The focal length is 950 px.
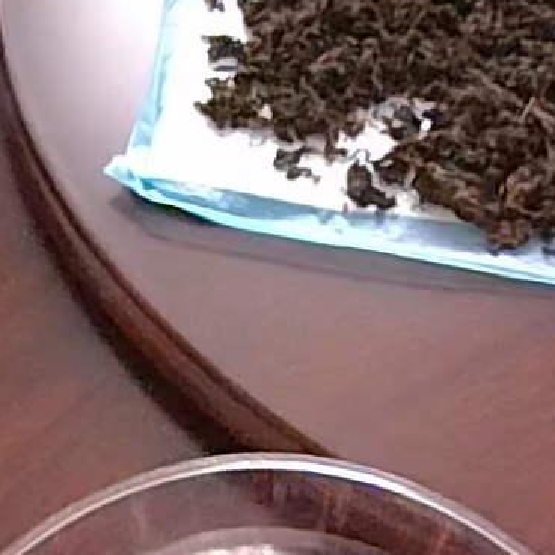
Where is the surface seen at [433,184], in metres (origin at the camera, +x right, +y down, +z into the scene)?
(0.069, -0.042, 0.427)

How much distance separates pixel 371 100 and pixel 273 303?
127 mm

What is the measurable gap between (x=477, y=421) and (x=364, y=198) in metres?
0.113

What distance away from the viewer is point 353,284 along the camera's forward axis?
1.369 feet

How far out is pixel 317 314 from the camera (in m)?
0.407

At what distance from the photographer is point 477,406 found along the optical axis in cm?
38.6

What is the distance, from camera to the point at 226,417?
381 mm

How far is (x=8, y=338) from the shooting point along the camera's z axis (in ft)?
1.440

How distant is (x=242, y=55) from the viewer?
0.484 m

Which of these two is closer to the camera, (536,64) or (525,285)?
(525,285)

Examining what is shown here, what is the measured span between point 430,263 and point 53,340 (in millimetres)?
173

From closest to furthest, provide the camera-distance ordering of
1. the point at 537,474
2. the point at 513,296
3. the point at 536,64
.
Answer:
the point at 537,474
the point at 513,296
the point at 536,64

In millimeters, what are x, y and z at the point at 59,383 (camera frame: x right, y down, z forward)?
(-96, 46, 424)

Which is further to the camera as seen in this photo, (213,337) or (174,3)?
(174,3)

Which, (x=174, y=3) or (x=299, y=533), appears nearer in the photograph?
(x=299, y=533)

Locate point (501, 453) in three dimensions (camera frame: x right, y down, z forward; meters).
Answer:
(0.084, 0.065, 0.375)

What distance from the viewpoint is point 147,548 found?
0.384 metres

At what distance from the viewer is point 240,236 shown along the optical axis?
426mm

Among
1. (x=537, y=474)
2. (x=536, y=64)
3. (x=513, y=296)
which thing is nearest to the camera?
(x=537, y=474)

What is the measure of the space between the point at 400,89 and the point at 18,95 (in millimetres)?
193

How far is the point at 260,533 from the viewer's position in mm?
393

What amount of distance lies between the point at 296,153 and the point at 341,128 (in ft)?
0.095

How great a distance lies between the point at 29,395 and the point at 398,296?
16.7 centimetres
